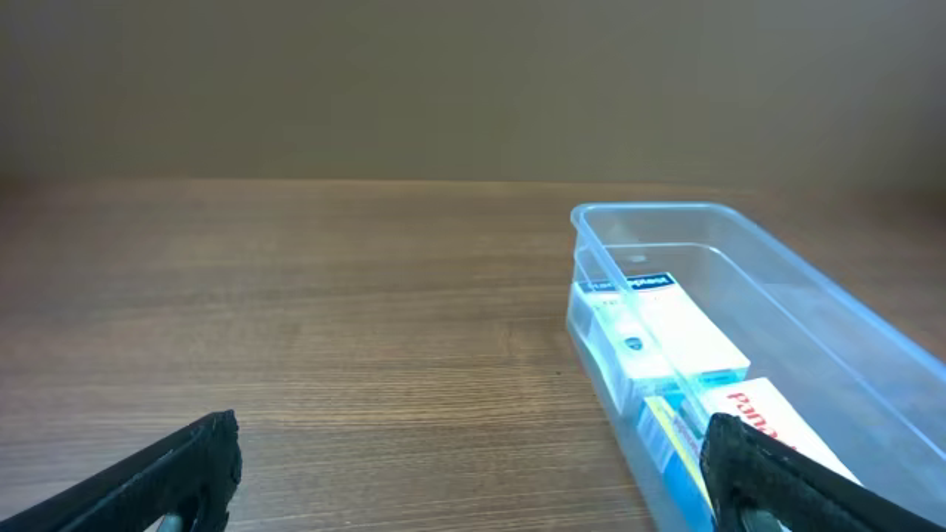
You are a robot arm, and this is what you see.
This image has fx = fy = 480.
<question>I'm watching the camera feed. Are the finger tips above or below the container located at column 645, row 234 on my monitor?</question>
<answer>Below.</answer>
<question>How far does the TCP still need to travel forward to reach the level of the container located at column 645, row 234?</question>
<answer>Approximately 0.271 m.</answer>
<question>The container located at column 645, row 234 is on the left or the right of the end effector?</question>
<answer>right</answer>
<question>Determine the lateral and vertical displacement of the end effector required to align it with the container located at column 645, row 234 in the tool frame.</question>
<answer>Right by 0.131 m, then down by 0.067 m.</answer>
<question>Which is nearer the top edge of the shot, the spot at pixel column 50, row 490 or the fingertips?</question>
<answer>The fingertips.</answer>
